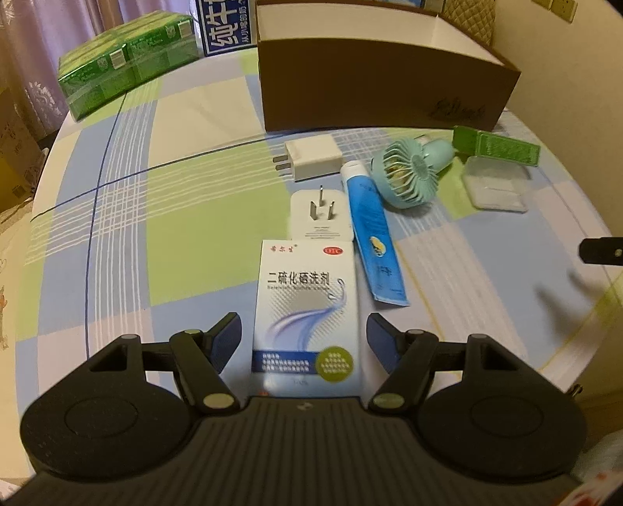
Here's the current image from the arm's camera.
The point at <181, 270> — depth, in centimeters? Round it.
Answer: The depth is 23 centimeters.
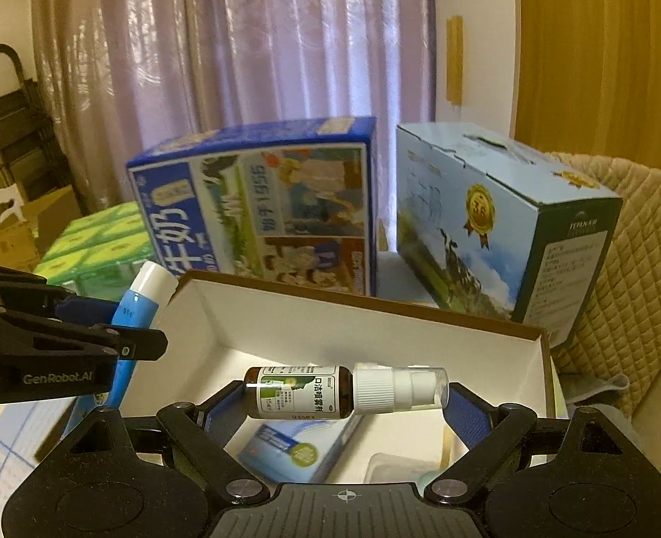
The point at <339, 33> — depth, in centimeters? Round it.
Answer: The depth is 100 centimeters.
